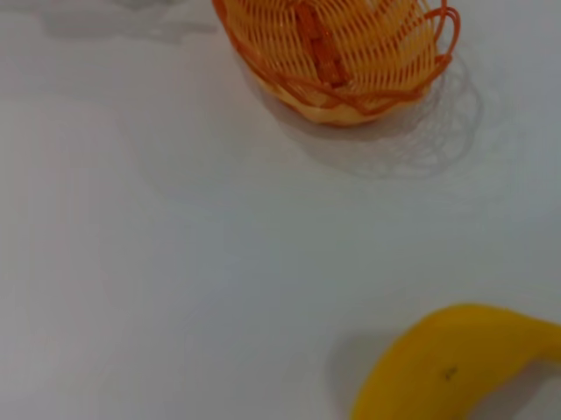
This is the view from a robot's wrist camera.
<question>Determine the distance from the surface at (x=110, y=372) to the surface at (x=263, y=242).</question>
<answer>0.089 metres</answer>
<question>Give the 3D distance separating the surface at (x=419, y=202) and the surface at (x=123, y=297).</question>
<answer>0.152 metres</answer>
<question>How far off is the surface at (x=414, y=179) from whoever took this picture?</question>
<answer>0.280 metres</answer>
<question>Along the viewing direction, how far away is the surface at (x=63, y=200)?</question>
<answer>0.274 metres</answer>
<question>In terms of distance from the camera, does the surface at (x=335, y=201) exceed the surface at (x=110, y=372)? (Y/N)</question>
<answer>Y</answer>
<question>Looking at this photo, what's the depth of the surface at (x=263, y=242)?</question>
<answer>0.260 metres</answer>
